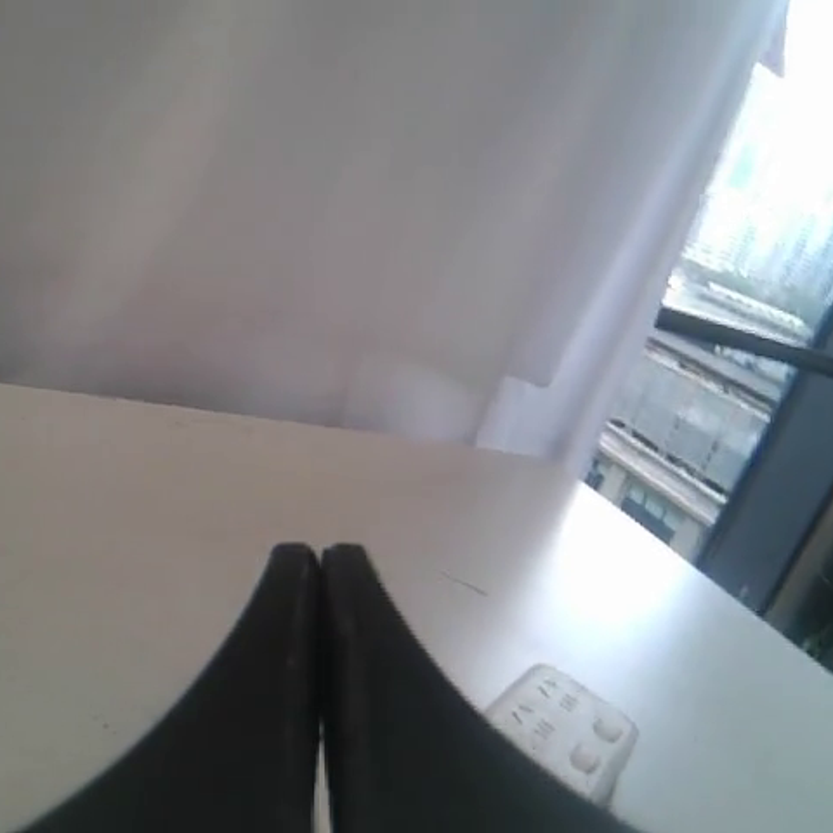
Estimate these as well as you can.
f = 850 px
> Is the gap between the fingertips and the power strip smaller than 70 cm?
Yes
